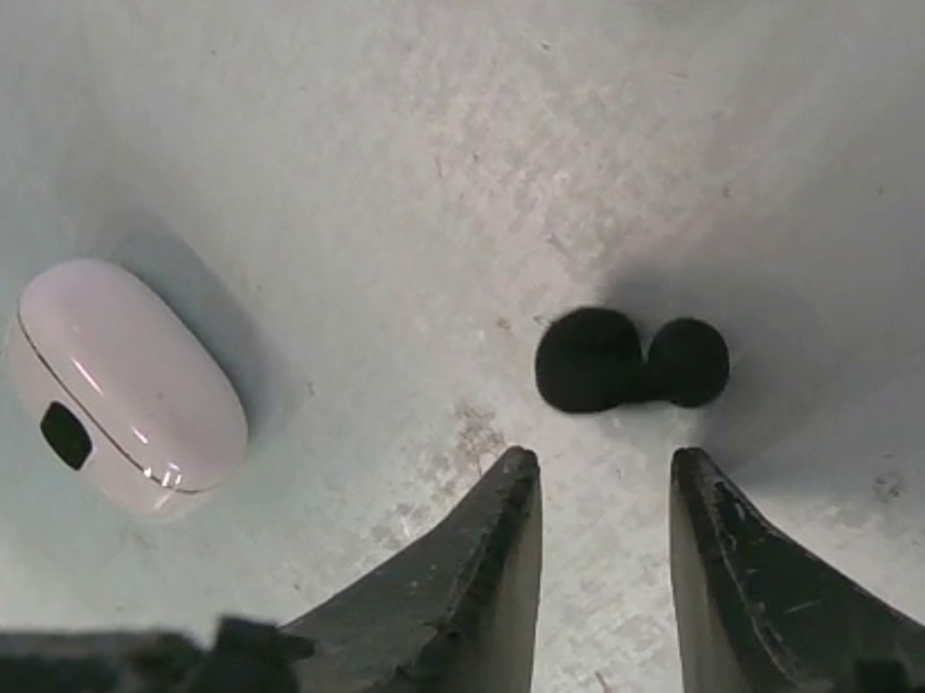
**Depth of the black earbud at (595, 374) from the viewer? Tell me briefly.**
The camera sees the black earbud at (595, 374) at a depth of 141 millimetres.

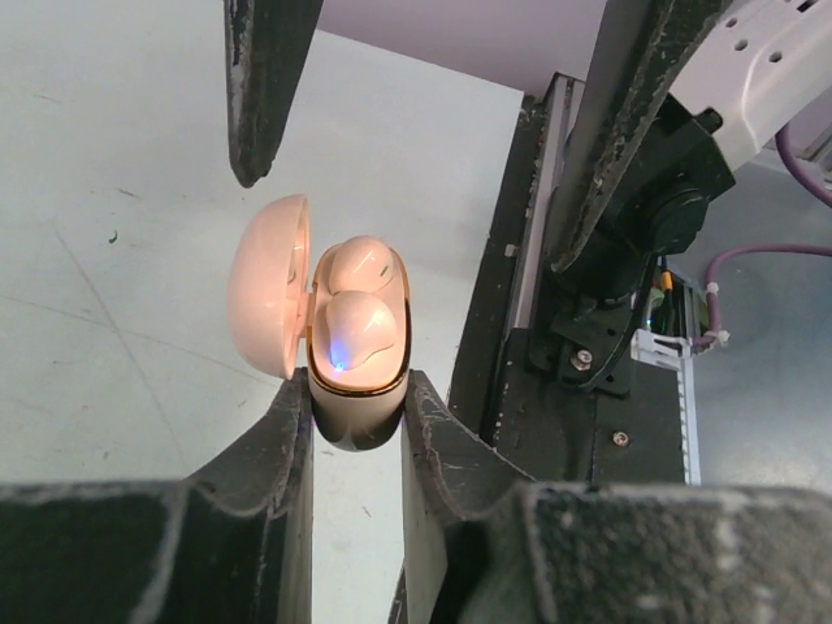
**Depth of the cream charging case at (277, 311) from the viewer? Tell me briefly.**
The camera sees the cream charging case at (277, 311) at a depth of 106 millimetres.

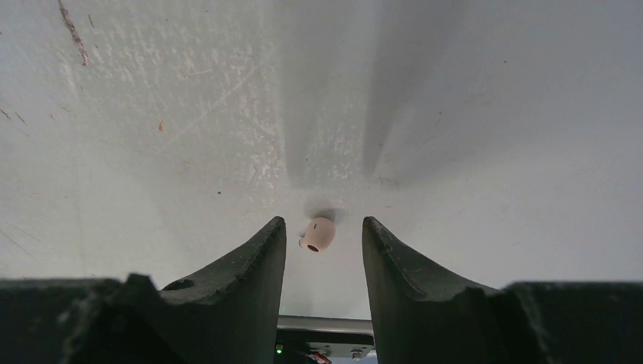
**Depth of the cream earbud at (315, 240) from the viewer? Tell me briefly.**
The camera sees the cream earbud at (315, 240) at a depth of 168 millimetres.

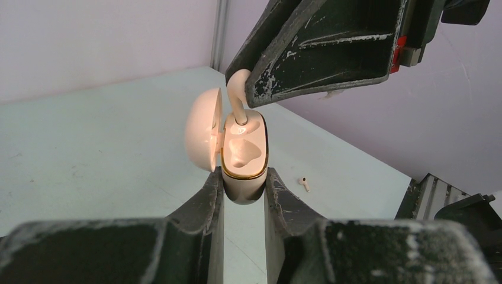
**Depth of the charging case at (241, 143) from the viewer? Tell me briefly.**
The camera sees the charging case at (241, 143) at a depth of 123 millimetres.

